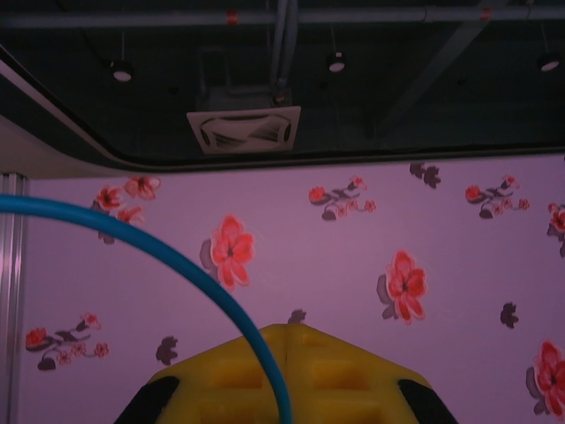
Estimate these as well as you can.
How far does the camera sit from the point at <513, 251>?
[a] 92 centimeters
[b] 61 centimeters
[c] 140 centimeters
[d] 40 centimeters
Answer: b
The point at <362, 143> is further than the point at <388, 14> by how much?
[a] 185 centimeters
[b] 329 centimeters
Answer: a
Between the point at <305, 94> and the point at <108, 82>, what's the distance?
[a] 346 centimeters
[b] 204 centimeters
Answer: b
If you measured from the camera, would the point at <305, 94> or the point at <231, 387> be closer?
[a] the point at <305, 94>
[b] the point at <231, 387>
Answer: b
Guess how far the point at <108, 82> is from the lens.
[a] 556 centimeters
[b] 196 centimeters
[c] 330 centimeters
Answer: c
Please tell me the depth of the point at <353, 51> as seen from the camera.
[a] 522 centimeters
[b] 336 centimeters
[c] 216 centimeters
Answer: b
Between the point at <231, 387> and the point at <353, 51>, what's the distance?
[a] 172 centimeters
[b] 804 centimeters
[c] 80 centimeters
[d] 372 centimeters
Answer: d
